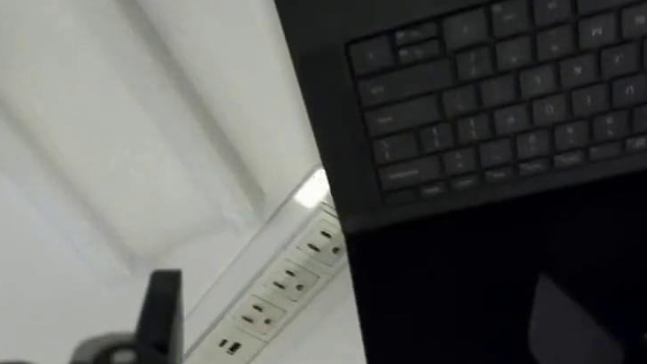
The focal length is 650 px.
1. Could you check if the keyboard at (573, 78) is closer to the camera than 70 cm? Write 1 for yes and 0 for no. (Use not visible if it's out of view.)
1
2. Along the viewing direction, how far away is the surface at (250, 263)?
Around 40.9 cm
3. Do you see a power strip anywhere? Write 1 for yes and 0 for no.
1
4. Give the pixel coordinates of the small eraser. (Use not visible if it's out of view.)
not visible
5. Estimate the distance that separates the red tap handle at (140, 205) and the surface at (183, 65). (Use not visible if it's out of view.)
not visible
